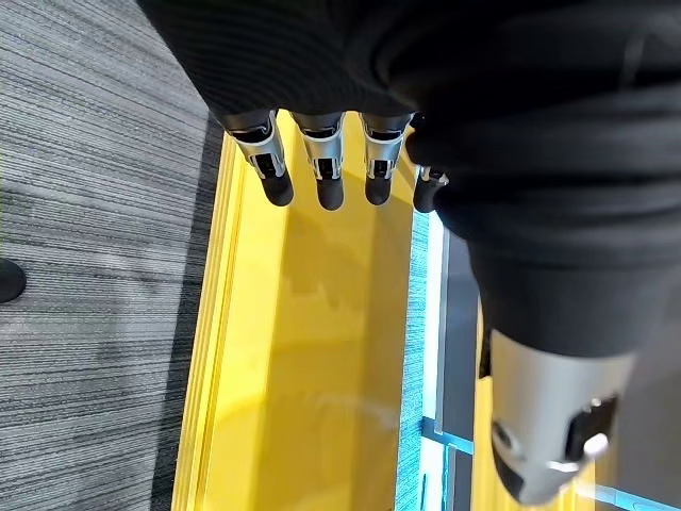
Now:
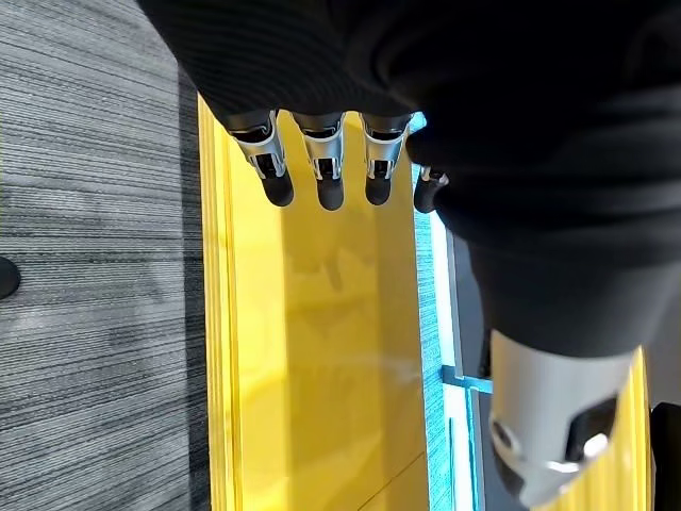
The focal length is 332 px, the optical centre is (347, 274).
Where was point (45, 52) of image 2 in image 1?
[89, 81]
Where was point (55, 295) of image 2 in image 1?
[55, 304]
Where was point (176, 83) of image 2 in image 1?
[205, 121]
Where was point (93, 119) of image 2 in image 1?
[122, 145]
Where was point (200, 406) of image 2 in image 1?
[172, 430]
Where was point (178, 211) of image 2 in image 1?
[186, 236]
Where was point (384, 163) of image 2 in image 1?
on the gripper
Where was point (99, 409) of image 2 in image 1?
[74, 421]
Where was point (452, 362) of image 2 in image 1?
[433, 415]
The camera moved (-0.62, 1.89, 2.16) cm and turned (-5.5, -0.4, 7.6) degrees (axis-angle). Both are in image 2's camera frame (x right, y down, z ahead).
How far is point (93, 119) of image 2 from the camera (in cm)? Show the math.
In image 1: (122, 145)
Lens distortion: small
Without the rotation = (122, 145) rotated by (5.5, 0.4, -7.6) degrees = (99, 140)
Parallax in y = 140 − 119 = 21 px
Pixels from centre = 140 − 274 = -134 px
Depth = (focal length × move down − pixels from centre × move ahead) ÷ parallax = (332 × 1.89 − (-134) × 2.16) ÷ 21 = (627.48 − (-289.44)) ÷ 21 = 916.92 ÷ 21 = 43.7 cm
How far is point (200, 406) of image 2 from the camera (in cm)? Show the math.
In image 1: (172, 430)
Lens distortion: small
Without the rotation = (172, 430) rotated by (5.5, 0.4, -7.6) degrees = (201, 413)
Parallax in y = 413 − 406 = 7 px, too small to triangulate
Estimated depth ≈ 49.0 cm
